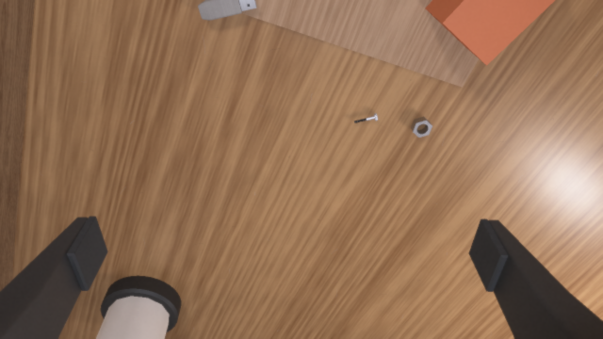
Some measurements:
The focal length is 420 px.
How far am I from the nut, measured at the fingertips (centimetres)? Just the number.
30.7
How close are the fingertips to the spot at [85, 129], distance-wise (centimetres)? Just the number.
33.7
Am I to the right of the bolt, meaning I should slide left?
No
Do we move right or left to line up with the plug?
left
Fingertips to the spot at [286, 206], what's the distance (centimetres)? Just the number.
32.8
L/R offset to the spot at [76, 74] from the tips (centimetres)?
left: 18.5
